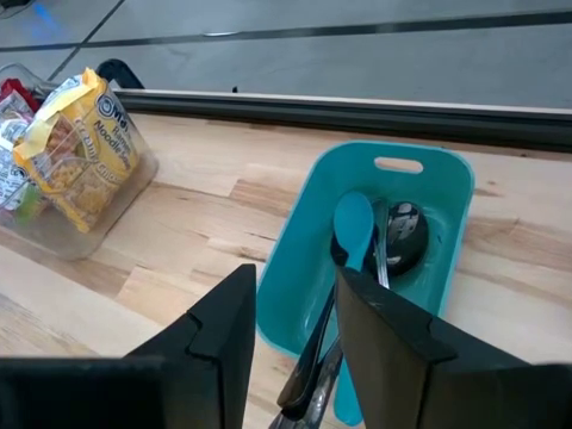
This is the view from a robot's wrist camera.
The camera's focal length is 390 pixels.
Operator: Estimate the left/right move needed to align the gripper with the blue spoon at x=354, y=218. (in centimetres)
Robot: 5.8 cm to the right, approximately.
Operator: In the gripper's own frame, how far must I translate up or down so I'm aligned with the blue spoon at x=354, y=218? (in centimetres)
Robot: Shift 4.6 cm down.
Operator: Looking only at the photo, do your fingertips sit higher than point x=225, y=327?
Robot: Yes.
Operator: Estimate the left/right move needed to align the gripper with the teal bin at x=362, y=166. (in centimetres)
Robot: 6.4 cm to the right, approximately.
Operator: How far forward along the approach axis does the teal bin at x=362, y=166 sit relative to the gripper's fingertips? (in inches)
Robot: Approx. 7.4 in.
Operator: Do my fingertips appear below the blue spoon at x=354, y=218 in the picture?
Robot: Yes.
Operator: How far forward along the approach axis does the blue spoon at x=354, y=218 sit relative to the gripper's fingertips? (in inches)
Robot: The blue spoon at x=354, y=218: 6.8 in.
